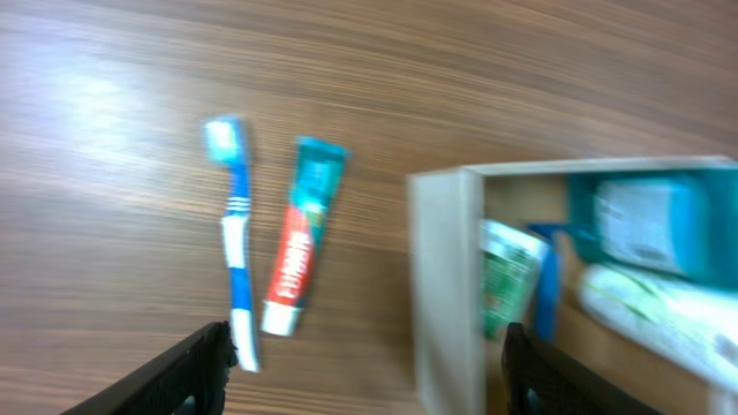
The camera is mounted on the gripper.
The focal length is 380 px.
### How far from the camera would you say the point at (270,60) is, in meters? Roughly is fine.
0.28

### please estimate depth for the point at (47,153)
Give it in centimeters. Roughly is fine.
26

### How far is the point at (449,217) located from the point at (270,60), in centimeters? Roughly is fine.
18

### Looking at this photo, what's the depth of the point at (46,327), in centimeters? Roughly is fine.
26

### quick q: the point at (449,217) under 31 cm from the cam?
Yes.

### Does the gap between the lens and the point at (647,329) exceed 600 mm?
No.

